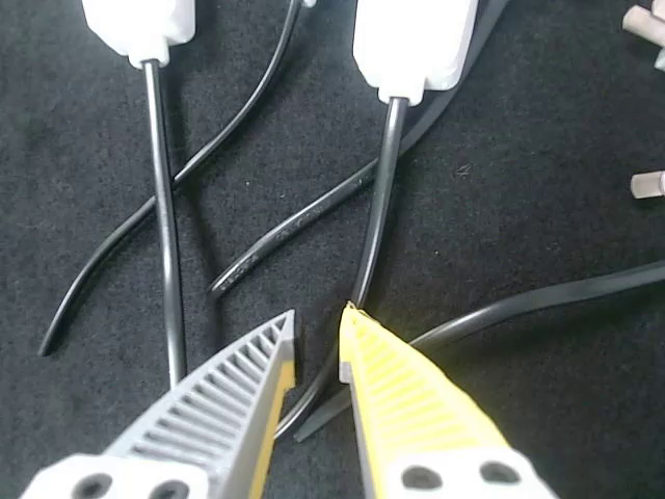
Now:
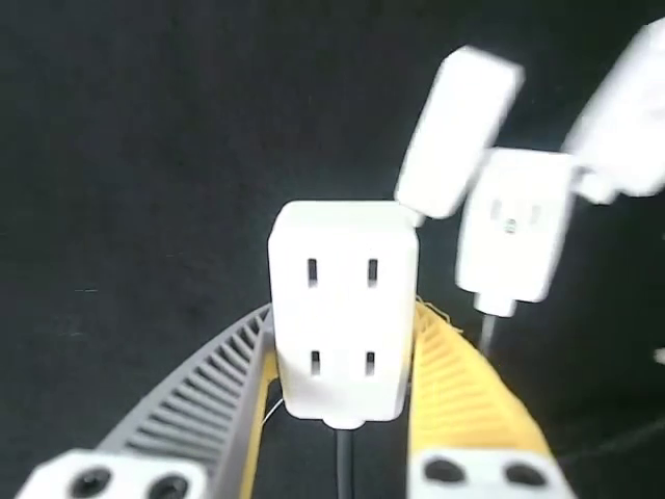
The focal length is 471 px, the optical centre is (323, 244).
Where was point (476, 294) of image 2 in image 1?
[385, 109]
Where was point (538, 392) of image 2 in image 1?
[465, 250]
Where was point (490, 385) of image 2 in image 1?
on the gripper
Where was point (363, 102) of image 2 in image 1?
out of view
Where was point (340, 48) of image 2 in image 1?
out of view
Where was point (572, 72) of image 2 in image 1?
out of view
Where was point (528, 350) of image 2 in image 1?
[450, 188]
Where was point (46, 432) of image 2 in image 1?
out of view
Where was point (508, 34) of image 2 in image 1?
out of view
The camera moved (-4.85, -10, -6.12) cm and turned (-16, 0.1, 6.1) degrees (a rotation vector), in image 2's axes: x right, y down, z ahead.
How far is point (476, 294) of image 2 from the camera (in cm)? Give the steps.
Same point in image 1: (385, 109)
Lens distortion: small
With the camera's turn undone = (385, 109) rotated by (16, -0.1, -6.1) degrees = (368, -57)
Shift in y = -57 - 294 = -351 px
Pixels from centre = -57 - 244 = -301 px
Depth = (focal length × move down - pixels from centre × move ahead) / shift = (471 × (-10) - (-301) × (-6.12)) / (-351) = (-4710 - 1842.12) / (-351) = -6552.12 / (-351) = 18.7 cm
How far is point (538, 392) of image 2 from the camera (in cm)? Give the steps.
Same point in image 1: (465, 250)
Lens distortion: small
With the camera's turn undone = (465, 250) rotated by (16, -0.1, -6.1) degrees = (463, 100)
Shift in y = 100 - 392 = -292 px
Pixels from centre = 100 - 244 = -144 px
Depth = (focal length × move down - pixels from centre × move ahead) / shift = (471 × (-10) - (-144) × (-6.12)) / (-292) = (-4710 - 881.28) / (-292) = -5591.28 / (-292) = 19.1 cm
